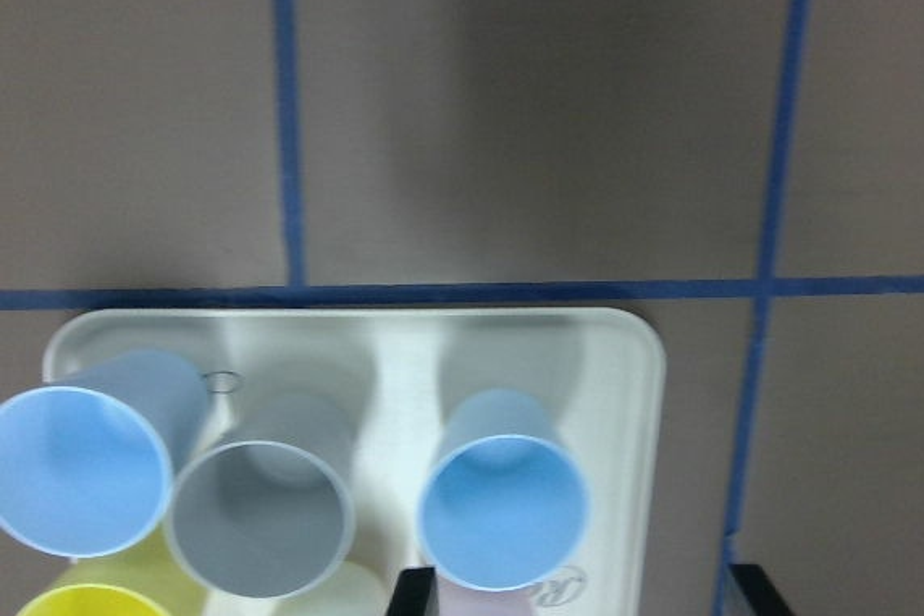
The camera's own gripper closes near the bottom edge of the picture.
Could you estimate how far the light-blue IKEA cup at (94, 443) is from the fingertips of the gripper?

30.3 centimeters, roughly.

